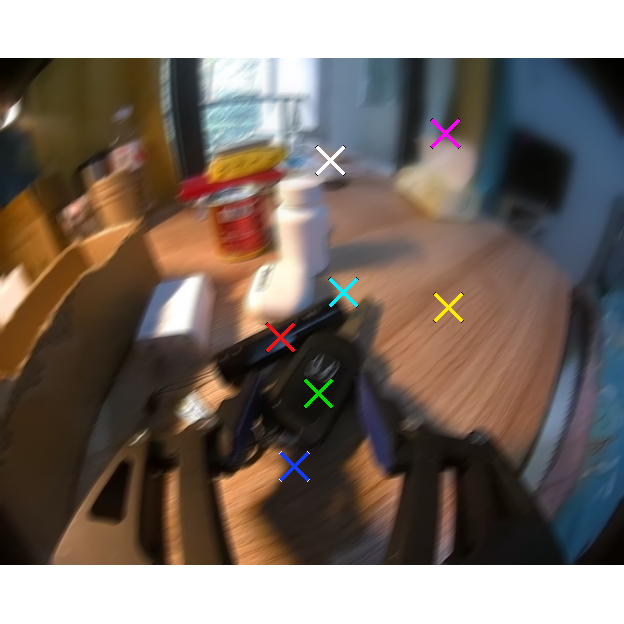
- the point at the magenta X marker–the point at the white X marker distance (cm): 71.6
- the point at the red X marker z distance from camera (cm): 13.5
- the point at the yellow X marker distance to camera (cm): 17.1
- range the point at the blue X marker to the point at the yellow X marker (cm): 16.0
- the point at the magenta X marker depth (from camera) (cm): 64.6
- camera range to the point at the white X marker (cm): 40.1
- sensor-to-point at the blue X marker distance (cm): 10.0
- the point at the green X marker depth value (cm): 11.0
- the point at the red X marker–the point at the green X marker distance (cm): 4.1
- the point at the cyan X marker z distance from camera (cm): 18.6
